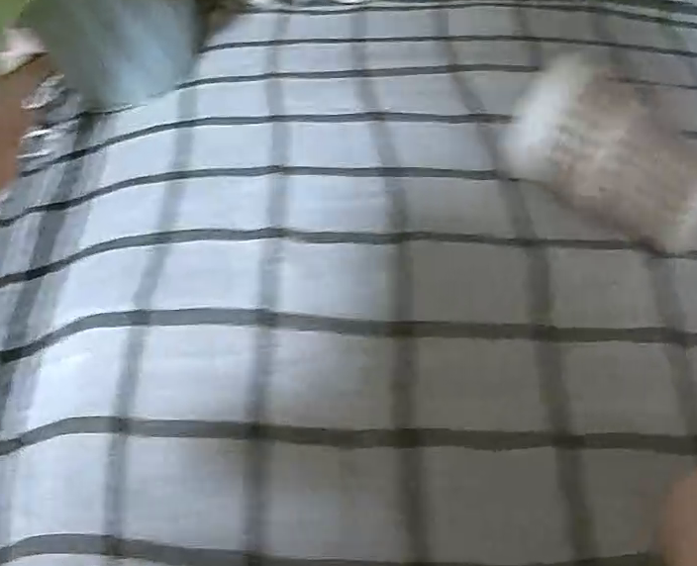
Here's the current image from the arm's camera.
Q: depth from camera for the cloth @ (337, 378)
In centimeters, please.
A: 24cm
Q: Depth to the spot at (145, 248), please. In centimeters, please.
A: 31cm
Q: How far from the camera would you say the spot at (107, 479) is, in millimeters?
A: 227mm
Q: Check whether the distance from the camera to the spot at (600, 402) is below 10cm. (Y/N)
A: N
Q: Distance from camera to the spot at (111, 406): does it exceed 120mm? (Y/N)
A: Y
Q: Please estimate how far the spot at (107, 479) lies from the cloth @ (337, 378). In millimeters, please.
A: 105mm
